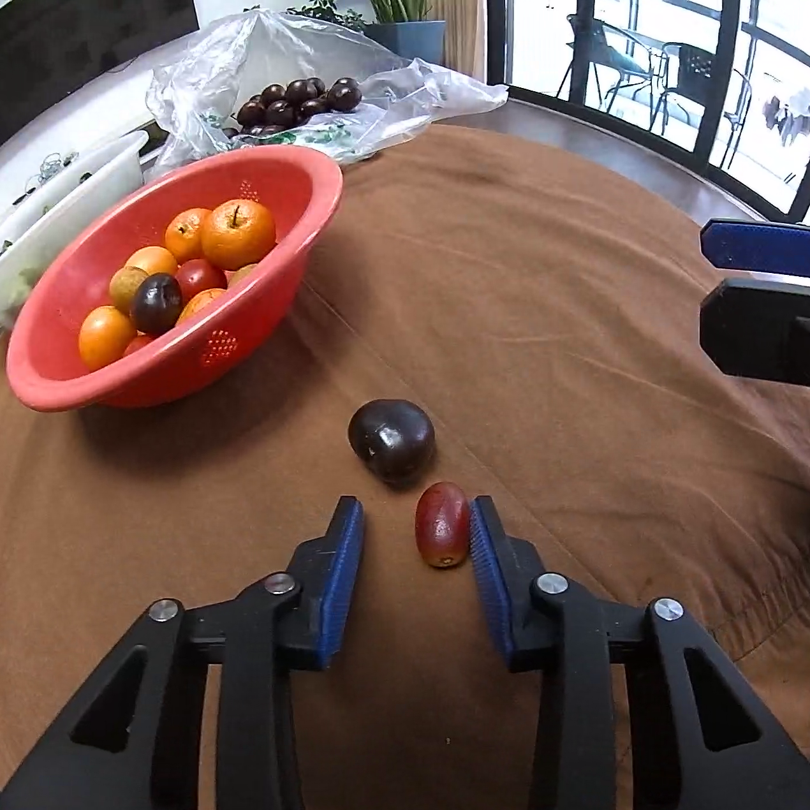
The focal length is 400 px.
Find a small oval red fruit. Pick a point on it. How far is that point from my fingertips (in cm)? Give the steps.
Where the fingertips would meet: at (414, 512), depth ~ 13.1 cm
Small oval red fruit: at (441, 532), depth ~ 11.6 cm
Forward = object depth - fingertip depth = 11.6 - 13.1 = -1.5 cm
Right of the fingertips ~ 0.8 cm
Down from the fingertips ~ 0.3 cm
Straight-line distance = sqrt(forward**2 + right**2 + down**2) = sqrt((-1.5)**2 + 0.8**2 + 0.3**2) = 1.7 cm
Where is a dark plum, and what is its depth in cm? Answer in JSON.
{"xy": [391, 439], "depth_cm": 12.3}
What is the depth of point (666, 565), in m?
0.11
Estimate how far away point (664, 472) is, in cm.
13.0
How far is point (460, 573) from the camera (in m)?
0.12
